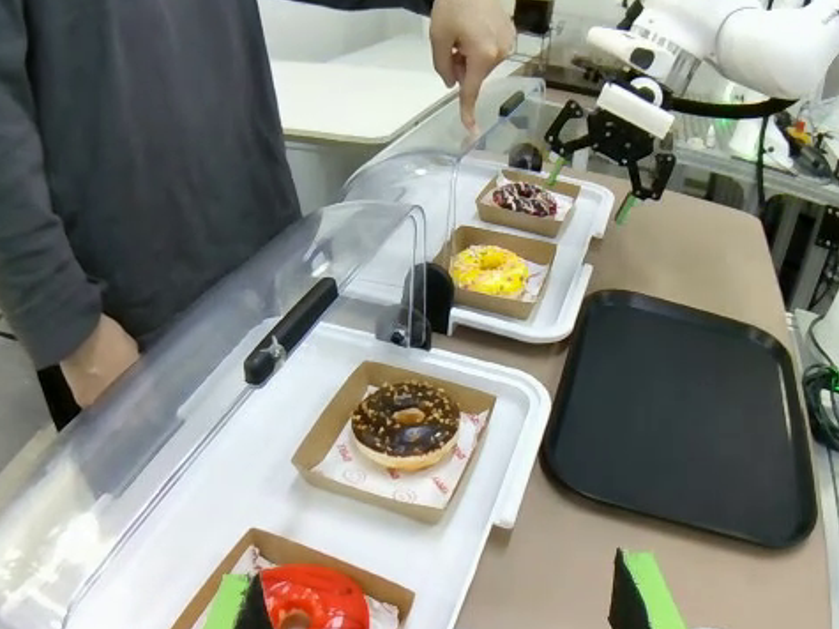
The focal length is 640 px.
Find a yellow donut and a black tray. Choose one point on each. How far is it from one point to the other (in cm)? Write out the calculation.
Yellow donut: pixel (497, 271), depth ~ 73.1 cm
Black tray: pixel (677, 424), depth ~ 59.0 cm
Difference in the image plane ~ 23.4 cm
Depth difference = 73.1 - 59.0 = 14.1 cm
Straight-line distance = sqrt(difference in the image plane**2 + depth difference**2) = sqrt(23.4**2 + 14.1**2) = 27.3 cm
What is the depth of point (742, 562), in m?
0.466
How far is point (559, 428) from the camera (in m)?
0.583
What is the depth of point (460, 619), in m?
0.435
